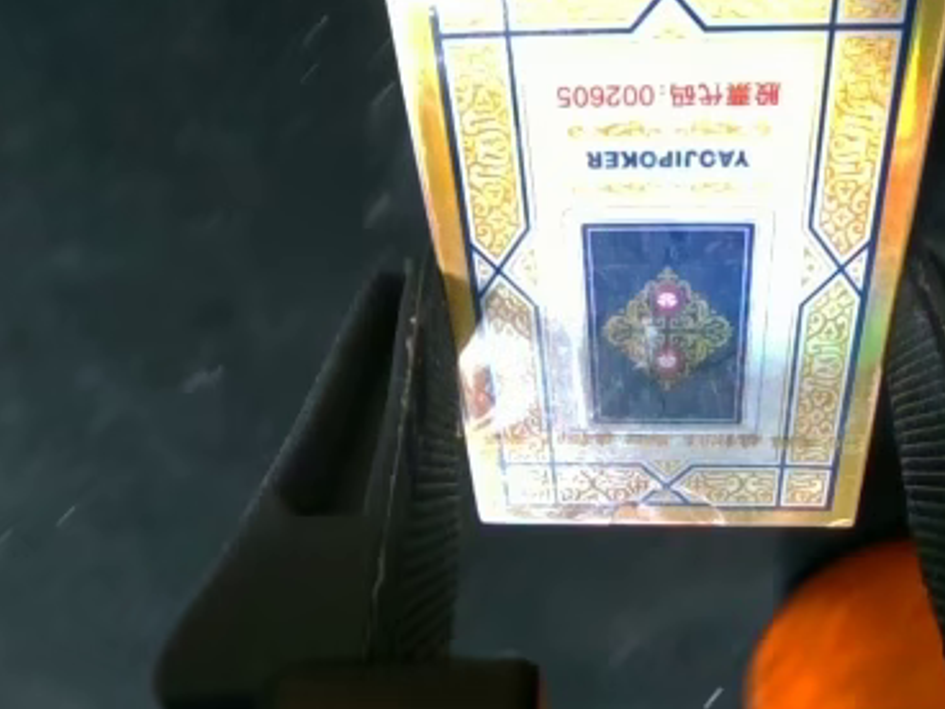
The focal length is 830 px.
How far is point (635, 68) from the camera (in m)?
0.094
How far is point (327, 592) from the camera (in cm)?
7.4
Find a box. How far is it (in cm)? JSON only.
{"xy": [671, 204], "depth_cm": 10.3}
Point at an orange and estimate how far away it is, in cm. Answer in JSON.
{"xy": [853, 638], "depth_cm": 14.0}
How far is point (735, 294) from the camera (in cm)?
11.0
